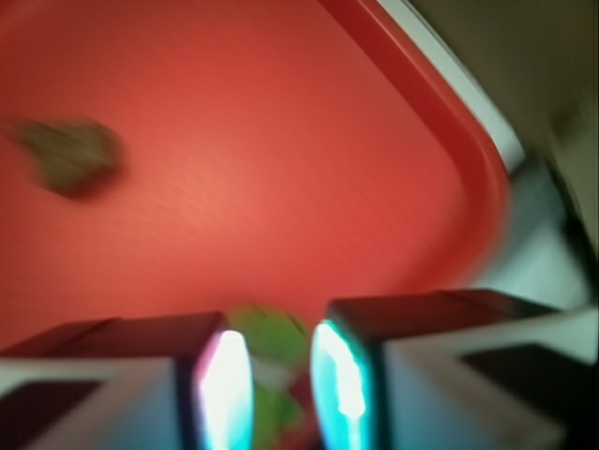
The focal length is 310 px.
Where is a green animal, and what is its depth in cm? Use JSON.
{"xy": [277, 337], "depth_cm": 14.2}
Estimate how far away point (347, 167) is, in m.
0.17
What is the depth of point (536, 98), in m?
0.17
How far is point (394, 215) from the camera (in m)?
0.17
